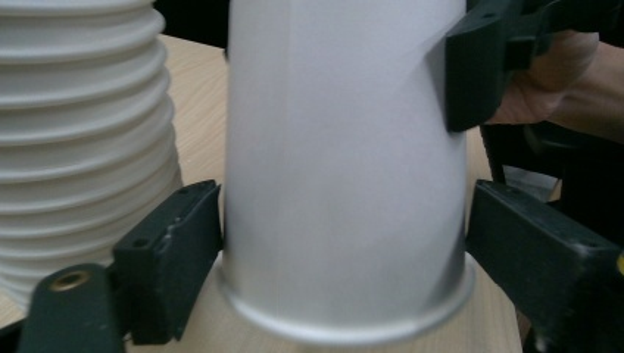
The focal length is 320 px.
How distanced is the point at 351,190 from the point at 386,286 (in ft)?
0.085

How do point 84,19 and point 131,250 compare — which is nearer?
point 131,250

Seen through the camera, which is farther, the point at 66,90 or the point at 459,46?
the point at 66,90

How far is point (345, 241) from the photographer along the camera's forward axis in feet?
0.245

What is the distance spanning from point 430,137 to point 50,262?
0.143 m

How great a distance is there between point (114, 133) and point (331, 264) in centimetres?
8.9

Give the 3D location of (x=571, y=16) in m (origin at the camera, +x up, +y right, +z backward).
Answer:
(0.051, 0.083, -0.101)

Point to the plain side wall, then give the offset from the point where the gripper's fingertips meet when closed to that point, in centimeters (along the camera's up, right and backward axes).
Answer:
(342, 161), offset (1.1, -0.3, 4.3)

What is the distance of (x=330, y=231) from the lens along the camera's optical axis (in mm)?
74

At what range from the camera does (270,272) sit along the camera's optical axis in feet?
0.266

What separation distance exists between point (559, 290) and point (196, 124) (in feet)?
1.133

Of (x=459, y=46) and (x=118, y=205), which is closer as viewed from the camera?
(x=459, y=46)

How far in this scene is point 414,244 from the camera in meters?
0.077

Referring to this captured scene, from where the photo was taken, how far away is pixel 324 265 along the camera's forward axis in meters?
0.076

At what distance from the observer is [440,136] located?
0.074m

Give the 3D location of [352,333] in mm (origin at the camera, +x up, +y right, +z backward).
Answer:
(-39, 10, -79)

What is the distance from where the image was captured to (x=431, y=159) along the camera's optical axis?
0.074 m

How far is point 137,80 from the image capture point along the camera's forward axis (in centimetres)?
11.0
